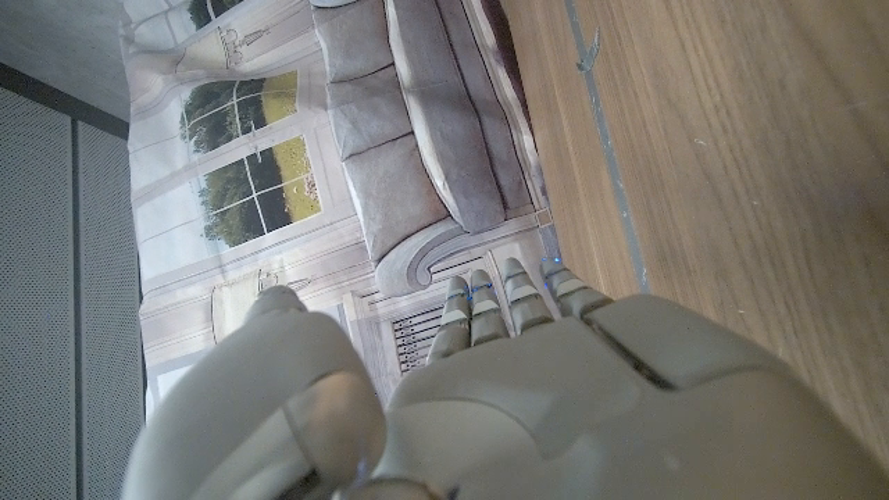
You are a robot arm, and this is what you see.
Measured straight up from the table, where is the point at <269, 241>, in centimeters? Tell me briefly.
The point at <269, 241> is 52.9cm above the table.
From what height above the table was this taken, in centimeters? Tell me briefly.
The lens's height over the table is 11.8cm.
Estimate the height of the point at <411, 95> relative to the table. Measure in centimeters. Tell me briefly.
The point at <411, 95> is 20.7cm above the table.
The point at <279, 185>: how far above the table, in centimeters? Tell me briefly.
The point at <279, 185> is 48.8cm above the table.
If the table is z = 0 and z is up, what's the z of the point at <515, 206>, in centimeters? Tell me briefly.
Relative to the table, the height of the point at <515, 206> is 5.8cm.
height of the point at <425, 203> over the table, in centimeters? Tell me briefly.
The point at <425, 203> is 21.3cm above the table.
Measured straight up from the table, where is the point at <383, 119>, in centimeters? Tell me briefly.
Relative to the table, the height of the point at <383, 119> is 26.3cm.
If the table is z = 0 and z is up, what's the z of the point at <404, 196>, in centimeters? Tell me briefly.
Relative to the table, the height of the point at <404, 196> is 24.8cm.
